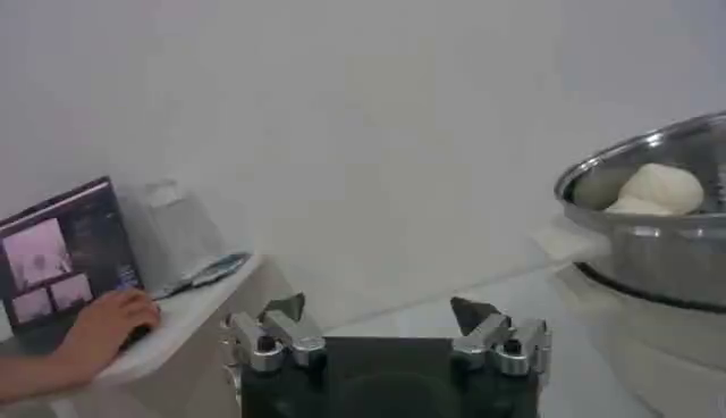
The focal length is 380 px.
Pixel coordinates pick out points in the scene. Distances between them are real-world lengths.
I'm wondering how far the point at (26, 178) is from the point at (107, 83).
29.8 centimetres.

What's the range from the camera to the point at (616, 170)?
43.8 centimetres.

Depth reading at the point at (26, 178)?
79.6 centimetres.

